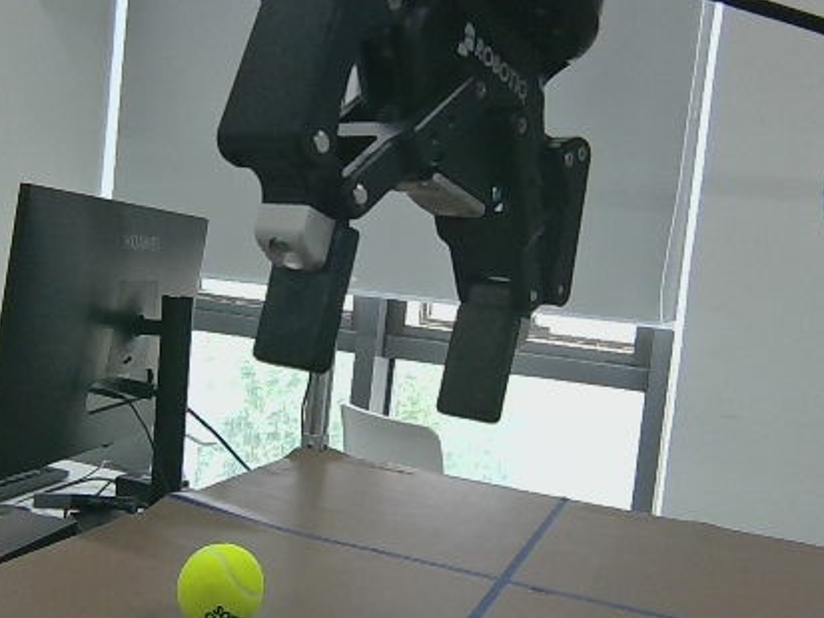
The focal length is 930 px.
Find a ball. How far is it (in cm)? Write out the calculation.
Location: (222, 579)
Opposite edges: (178, 588), (262, 588)
Size in the image = 262 - 178 = 84 px
Actual size: about 6.6 cm
Distance from the camera = focal length * actual size / size in the image = 930 * 6.6 / 84 = 73.1 cm
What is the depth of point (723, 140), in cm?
228.7
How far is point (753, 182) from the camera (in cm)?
226.3
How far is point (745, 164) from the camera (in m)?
2.268
